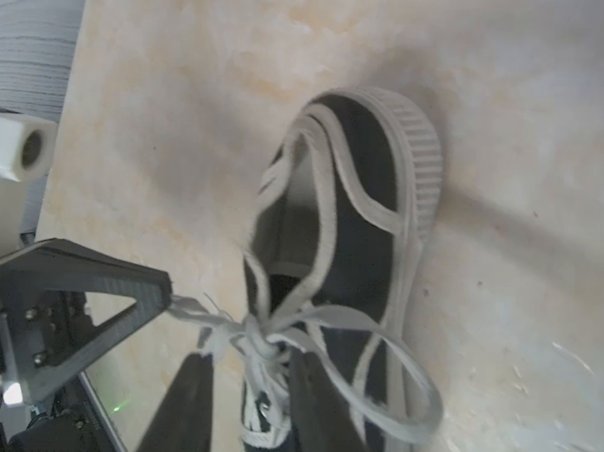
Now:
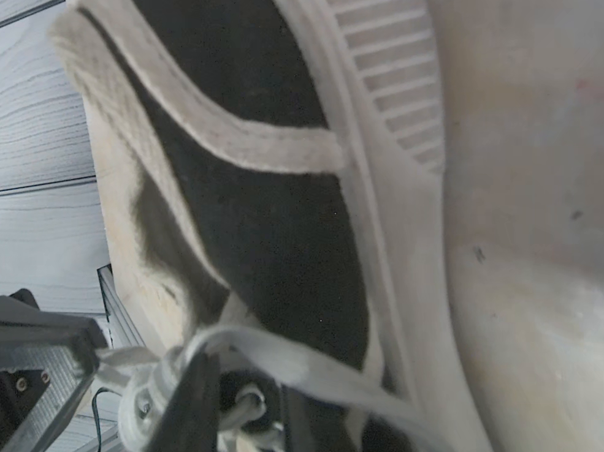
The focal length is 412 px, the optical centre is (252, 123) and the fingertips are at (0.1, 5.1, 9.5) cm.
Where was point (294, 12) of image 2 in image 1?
[398, 155]
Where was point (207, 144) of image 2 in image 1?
[355, 204]
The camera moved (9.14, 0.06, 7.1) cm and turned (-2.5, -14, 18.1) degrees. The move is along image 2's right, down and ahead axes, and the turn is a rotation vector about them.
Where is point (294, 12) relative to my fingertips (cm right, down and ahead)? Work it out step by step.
Same point in image 1: (398, 155)
Lens distortion: small
Without the rotation = (398, 155) rotated by (2.5, 14, -18.1) degrees = (523, 70)
Parallax in x = 523 − 294 = 229 px
Pixels from centre = 523 − 252 = 271 px
Depth = (focal length × move right − pixels from centre × move ahead) / parallax = (412 × 9.14 − 271 × 7.1) / 229 = (3765.68 − 1924.1) / 229 = 1841.58 / 229 = 8.0 cm
Right of the camera ≈ 0.8 cm
Down from the camera ≈ -2.0 cm
Offset = (right, down, depth) − fingertips = (0.8, -2.0, 8.0) − (0.1, 5.1, 9.5) = (0.7, -7.1, -1.5) cm
Would closing now pinch that exact spot? no
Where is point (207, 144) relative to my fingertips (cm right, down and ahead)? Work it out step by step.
Same point in image 1: (355, 204)
Lens distortion: small
Without the rotation = (355, 204) rotated by (2.5, 14, -18.1) degrees = (489, 137)
Parallax in x = 489 − 207 = 282 px
Pixels from centre = 489 − 252 = 237 px
Depth = (focal length × move right − pixels from centre × move ahead) / parallax = (412 × 9.14 − 237 × 7.1) / 282 = (3765.68 − 1682.7) / 282 = 2082.98 / 282 = 7.4 cm
Right of the camera = (x − centre x) × depth / focal length = (207 − 252) × 7.4 / 412 = -0.8 cm
Down from the camera = (y − centre y) × depth / focal length = (144 − 123) × 7.4 / 412 = 0.4 cm
Offset = (right, down, depth) − fingertips = (-0.8, 0.4, 7.4) − (0.1, 5.1, 9.5) = (-0.9, -4.7, -2.1) cm
Would closing now pinch that exact spot? no
